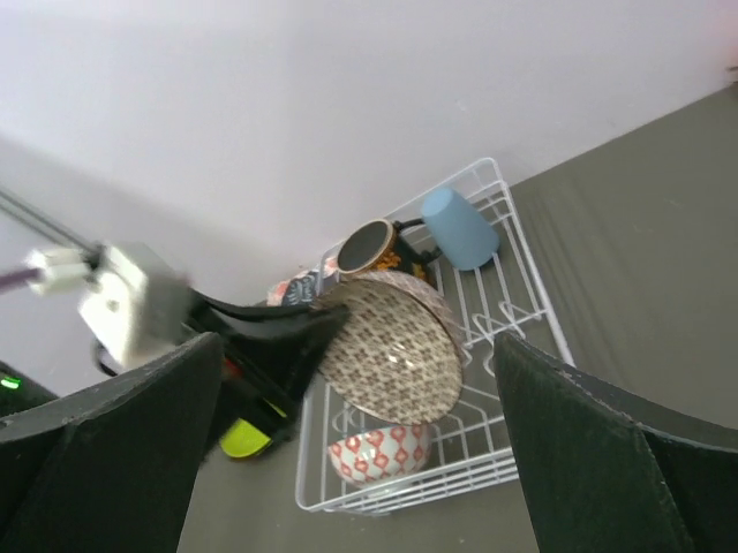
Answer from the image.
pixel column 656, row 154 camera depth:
0.58 m.
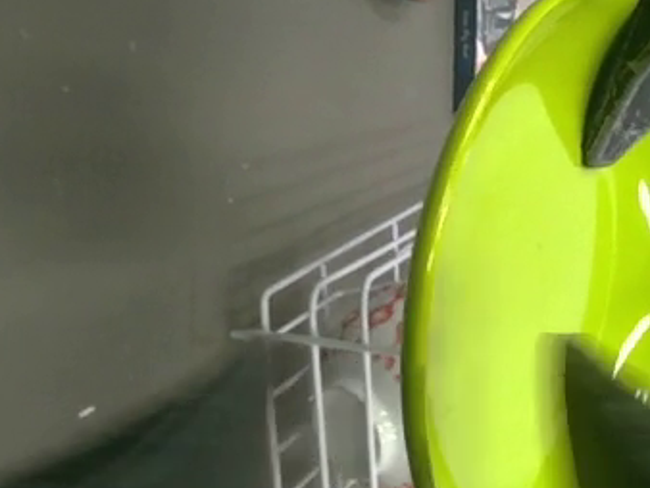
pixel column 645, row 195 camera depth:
0.23 m.
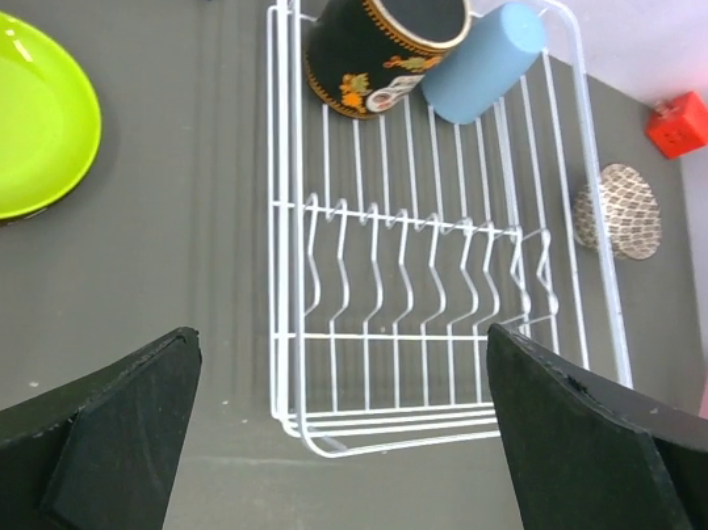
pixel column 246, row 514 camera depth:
0.38 m.
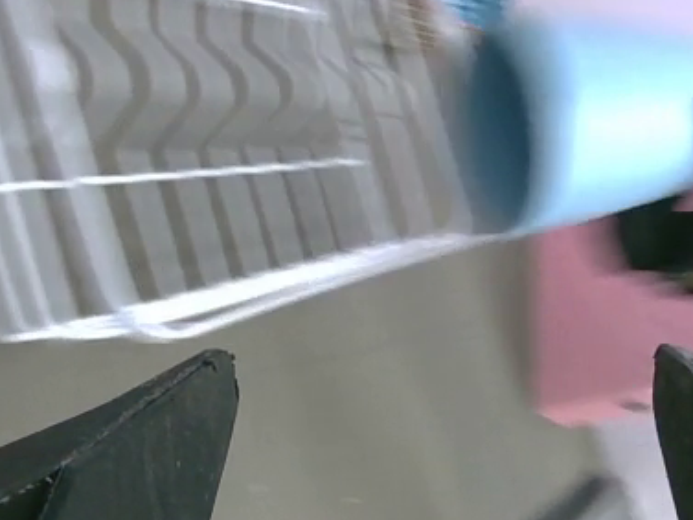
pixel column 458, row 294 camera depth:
0.62 m.
